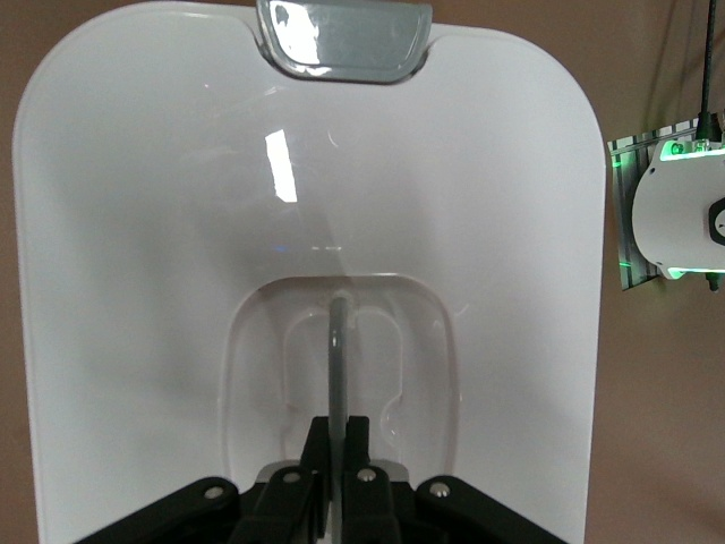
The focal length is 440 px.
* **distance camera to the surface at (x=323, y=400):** 20.0 cm
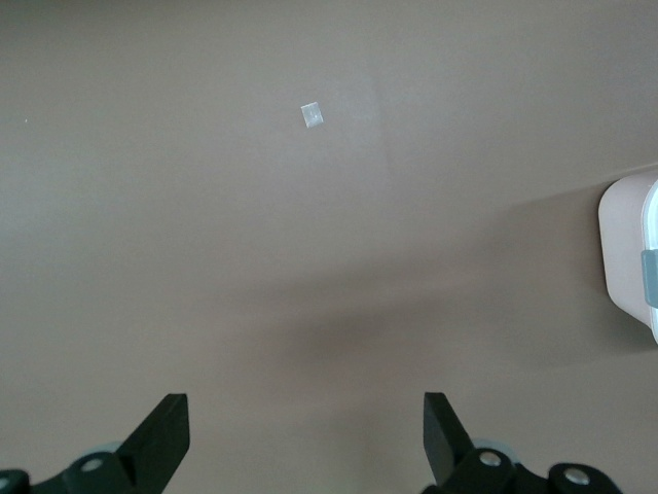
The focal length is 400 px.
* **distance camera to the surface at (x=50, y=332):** 64.8 cm
